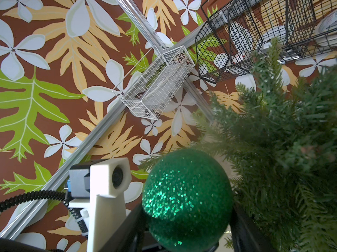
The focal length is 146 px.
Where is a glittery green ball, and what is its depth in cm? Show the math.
Position in the image: (188, 199)
Opposite edges: (146, 213), (231, 189)
Size in pixels = √((231 - 146)² + (213 - 189)²) = 88 px
Physical size ≈ 5.0 cm
Distance = focal length × physical size / size in pixels = 146 × 5.0 / 88 = 8.3 cm
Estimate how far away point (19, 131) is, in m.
0.40
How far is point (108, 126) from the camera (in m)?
0.51
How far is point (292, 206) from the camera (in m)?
0.16
